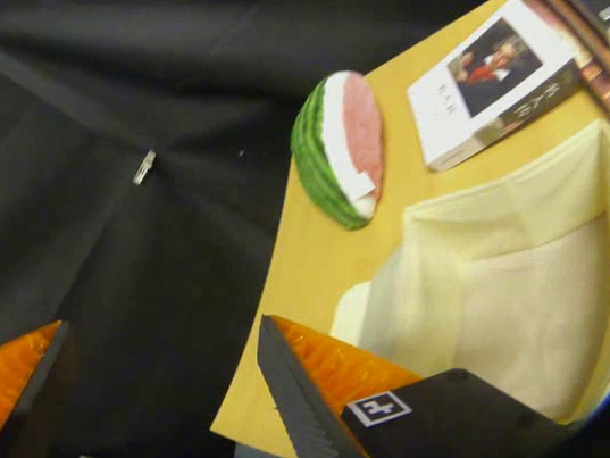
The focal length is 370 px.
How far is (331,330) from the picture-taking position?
555 mm

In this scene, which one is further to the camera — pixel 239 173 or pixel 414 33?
pixel 239 173

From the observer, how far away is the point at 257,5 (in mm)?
615

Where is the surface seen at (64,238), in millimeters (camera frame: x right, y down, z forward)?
(-544, 40, 729)

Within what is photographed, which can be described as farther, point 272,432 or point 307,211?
point 307,211

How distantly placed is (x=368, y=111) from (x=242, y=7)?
36.0 centimetres

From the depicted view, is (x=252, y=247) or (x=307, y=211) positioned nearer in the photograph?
(x=307, y=211)

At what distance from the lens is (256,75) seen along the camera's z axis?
761mm

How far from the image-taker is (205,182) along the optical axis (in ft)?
3.297

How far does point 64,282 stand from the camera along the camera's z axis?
2.328 ft

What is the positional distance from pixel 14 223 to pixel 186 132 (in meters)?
0.509

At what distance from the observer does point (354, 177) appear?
55.0 cm

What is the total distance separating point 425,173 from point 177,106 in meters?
0.632

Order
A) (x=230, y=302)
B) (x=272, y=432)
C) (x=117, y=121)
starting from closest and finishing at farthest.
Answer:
(x=272, y=432), (x=117, y=121), (x=230, y=302)

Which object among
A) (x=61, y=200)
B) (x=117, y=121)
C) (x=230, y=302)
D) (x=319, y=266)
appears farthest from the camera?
(x=230, y=302)

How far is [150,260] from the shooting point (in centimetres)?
87.6

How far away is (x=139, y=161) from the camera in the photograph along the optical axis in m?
0.908

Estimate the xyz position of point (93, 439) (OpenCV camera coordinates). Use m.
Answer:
(-0.415, 0.605, 0.650)

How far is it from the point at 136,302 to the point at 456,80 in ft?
2.775

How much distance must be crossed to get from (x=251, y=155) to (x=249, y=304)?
46.7 cm

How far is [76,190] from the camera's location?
769mm

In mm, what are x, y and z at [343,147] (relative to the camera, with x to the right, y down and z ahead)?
(62, -135, 548)

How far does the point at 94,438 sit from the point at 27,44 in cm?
114.5
